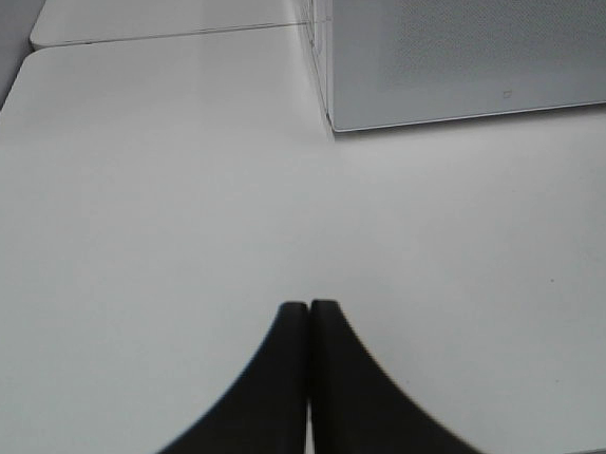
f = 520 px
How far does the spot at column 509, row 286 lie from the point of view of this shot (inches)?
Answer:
It's 16.5 in away.
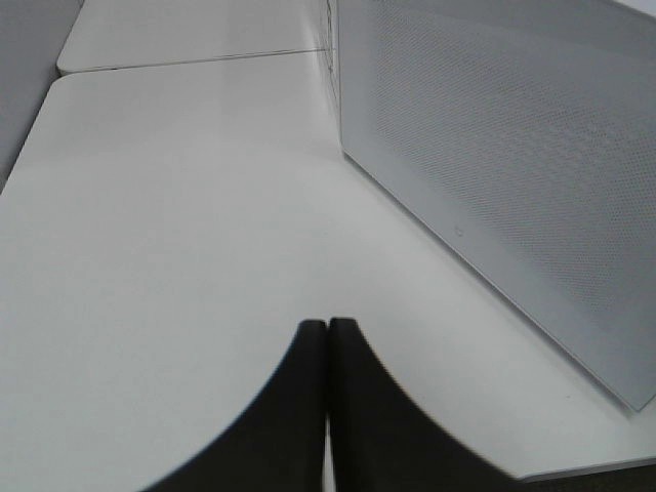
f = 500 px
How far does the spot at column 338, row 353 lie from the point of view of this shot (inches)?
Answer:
It's 3.9 in away.
